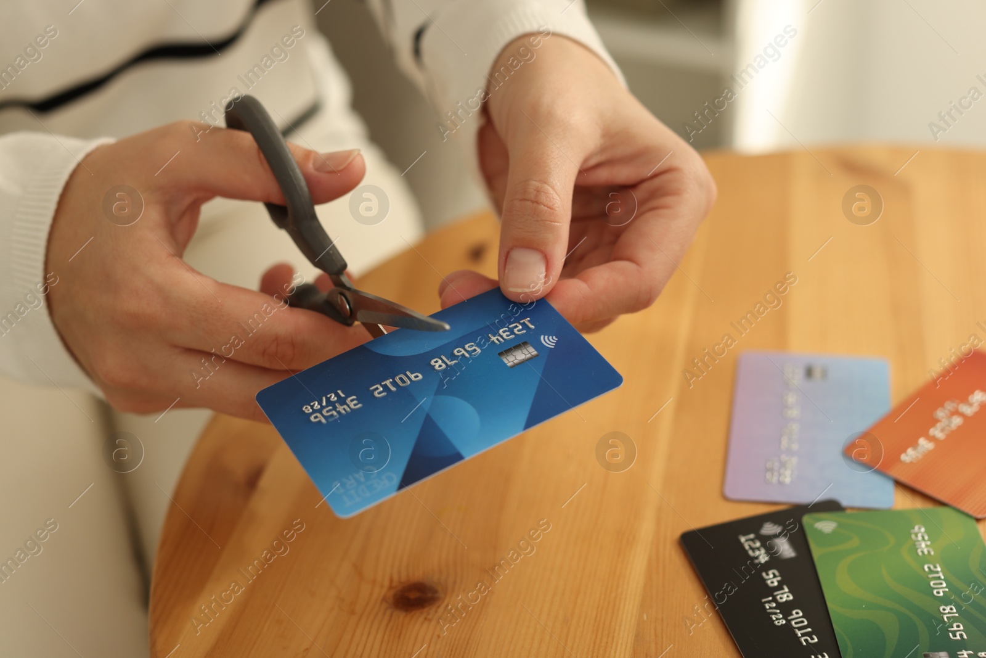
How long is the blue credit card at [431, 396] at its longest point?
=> roughly 0.083 meters
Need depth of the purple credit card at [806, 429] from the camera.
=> roughly 0.361 meters
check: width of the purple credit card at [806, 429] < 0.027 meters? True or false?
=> false
